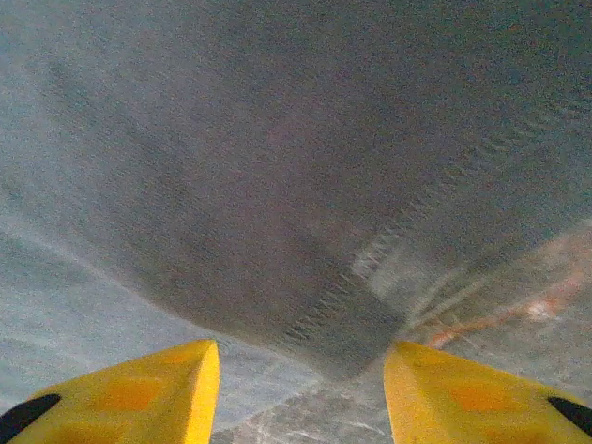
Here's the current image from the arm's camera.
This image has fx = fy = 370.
What depth does the camera see the point at (457, 148) at? Round it. -> The depth of the point at (457, 148) is 6 cm.
What depth does the camera see the point at (349, 387) at? Round it. -> The depth of the point at (349, 387) is 12 cm.
What depth does the camera see the point at (443, 265) at? Round it. -> The depth of the point at (443, 265) is 8 cm.
What depth does the camera see the point at (196, 232) at? Round it. -> The depth of the point at (196, 232) is 9 cm.
What depth does the camera see the point at (230, 421) at? Round it. -> The depth of the point at (230, 421) is 15 cm.
What depth does the camera see the point at (76, 343) at? Round it. -> The depth of the point at (76, 343) is 14 cm.
Find the distance between the point at (107, 287) and the camera. Round it. -> In this image, the depth of the point at (107, 287) is roughly 11 cm.
